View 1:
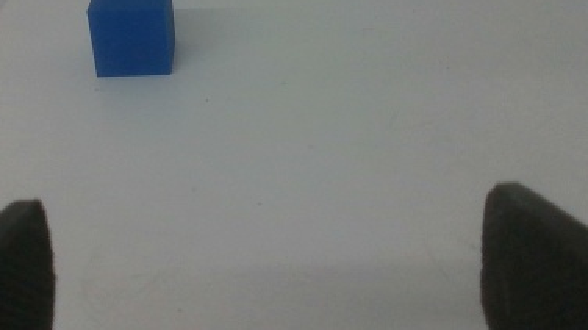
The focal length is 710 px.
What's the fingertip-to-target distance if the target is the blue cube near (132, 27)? Approximately 36.8 centimeters.
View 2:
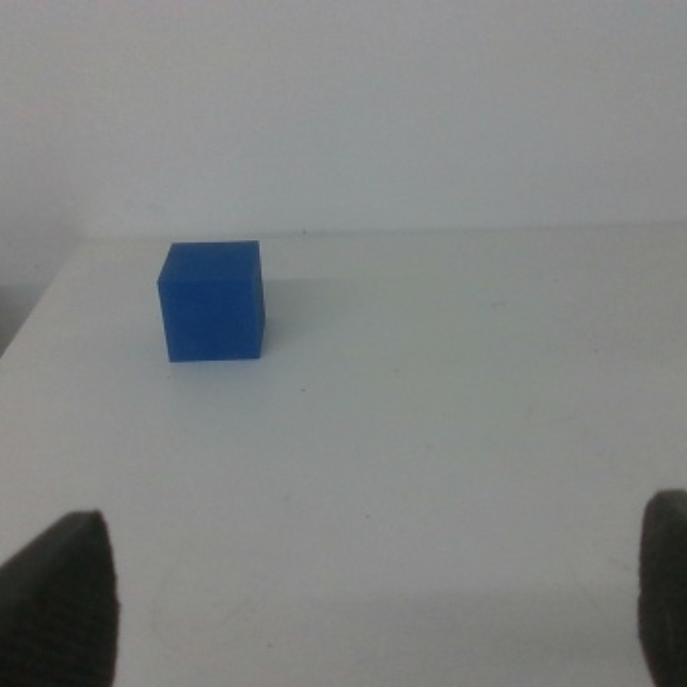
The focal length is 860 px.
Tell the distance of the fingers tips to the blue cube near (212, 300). Approximately 36.8 centimeters.
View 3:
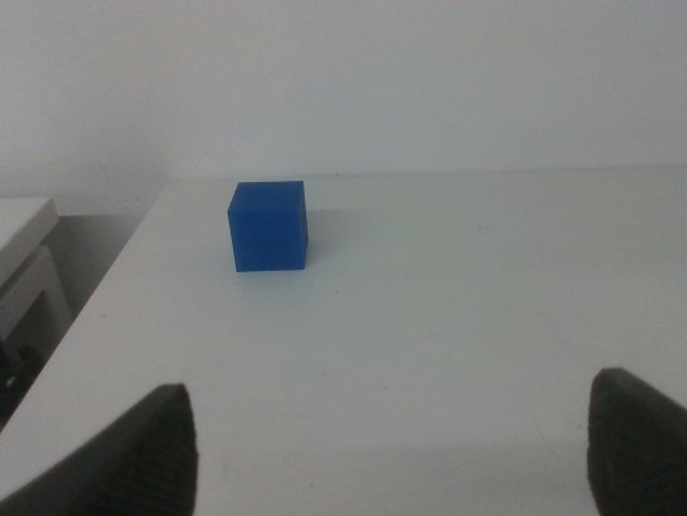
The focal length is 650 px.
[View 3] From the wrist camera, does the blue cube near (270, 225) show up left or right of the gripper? Left.
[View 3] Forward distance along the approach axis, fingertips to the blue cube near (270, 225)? Approximately 34.9 centimeters.
